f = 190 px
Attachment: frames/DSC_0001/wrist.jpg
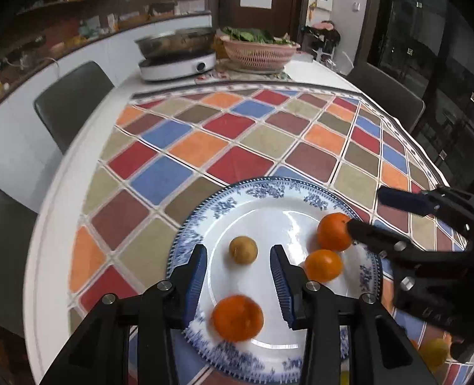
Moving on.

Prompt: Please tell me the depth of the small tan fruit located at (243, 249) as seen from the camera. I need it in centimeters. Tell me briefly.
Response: Around 16.2 centimetres.

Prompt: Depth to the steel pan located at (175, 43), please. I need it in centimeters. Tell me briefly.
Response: Its depth is about 38.4 centimetres.

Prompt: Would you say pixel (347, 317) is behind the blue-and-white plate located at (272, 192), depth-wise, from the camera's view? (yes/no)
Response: no

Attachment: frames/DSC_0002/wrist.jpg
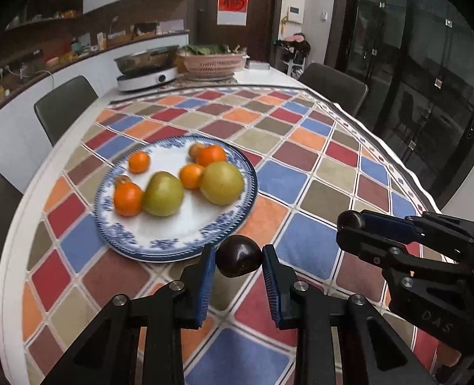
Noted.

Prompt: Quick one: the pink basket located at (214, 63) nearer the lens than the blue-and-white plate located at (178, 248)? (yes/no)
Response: no

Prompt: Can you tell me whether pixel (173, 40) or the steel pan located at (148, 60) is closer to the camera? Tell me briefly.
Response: It looks like the steel pan located at (148, 60) is nearer.

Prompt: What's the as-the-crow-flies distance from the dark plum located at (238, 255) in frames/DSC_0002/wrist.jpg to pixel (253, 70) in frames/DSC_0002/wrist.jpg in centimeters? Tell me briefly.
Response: Approximately 98.3 centimetres.

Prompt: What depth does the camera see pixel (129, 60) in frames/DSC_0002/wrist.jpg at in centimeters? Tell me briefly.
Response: It's 48.5 centimetres away.

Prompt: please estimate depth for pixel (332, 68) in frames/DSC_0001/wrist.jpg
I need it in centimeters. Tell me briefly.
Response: The depth is 136.3 centimetres.

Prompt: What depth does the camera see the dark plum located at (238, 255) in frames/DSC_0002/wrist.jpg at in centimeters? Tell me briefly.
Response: 11.2 centimetres, roughly.

